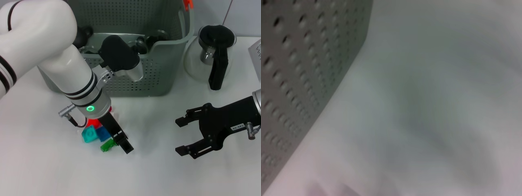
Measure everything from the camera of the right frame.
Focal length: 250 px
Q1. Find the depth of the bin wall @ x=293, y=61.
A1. Roughly 102 millimeters.

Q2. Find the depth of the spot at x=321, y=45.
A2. Roughly 121 millimeters.

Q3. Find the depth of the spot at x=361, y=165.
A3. Roughly 196 millimeters.

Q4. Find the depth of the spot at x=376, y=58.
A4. Roughly 226 millimeters.

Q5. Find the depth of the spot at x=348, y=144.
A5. Roughly 199 millimeters.

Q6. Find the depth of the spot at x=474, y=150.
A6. Roughly 214 millimeters.

